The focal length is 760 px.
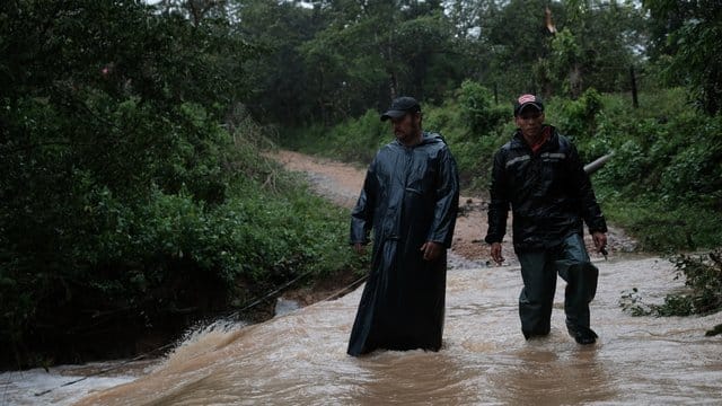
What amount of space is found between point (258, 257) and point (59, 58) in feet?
15.6

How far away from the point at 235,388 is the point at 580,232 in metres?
2.41

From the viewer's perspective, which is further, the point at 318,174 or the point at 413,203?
the point at 318,174

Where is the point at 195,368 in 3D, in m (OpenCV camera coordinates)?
(-1.36, 1.36, 6.29)

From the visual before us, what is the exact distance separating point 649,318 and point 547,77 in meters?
18.5

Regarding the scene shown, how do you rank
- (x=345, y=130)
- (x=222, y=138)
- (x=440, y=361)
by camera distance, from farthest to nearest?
(x=345, y=130)
(x=222, y=138)
(x=440, y=361)

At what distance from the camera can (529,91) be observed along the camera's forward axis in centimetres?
2733

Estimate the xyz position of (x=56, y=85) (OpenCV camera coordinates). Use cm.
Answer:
(-350, -136, 879)

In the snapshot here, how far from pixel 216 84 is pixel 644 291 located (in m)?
5.74

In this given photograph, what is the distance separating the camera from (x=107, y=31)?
8.38 metres

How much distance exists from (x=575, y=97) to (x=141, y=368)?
16552mm

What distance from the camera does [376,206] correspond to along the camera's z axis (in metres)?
5.43

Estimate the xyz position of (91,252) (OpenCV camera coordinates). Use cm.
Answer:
(-327, 60, 928)

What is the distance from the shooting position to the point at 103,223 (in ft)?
29.6

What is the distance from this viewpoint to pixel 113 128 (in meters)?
9.02

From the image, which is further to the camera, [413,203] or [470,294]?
[470,294]

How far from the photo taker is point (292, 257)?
41.5 ft

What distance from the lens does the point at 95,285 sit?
973cm

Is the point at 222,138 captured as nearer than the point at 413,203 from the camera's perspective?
No

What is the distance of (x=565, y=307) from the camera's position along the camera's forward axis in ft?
16.8

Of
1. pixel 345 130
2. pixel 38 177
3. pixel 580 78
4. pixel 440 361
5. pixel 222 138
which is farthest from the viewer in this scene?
pixel 345 130

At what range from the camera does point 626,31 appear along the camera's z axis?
94.0ft

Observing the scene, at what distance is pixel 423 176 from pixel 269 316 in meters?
5.99
